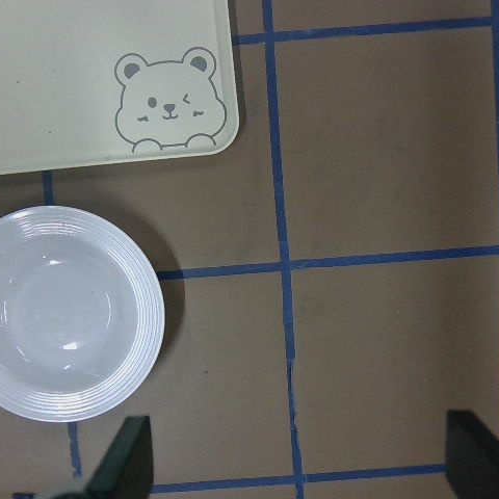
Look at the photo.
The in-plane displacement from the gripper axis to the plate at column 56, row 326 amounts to 23.2 centimetres left and 5.8 centimetres down.
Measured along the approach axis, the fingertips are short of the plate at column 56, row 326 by 35.4 centimetres.
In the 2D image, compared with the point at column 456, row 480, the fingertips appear higher.
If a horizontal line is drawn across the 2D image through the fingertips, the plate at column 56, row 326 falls above it.
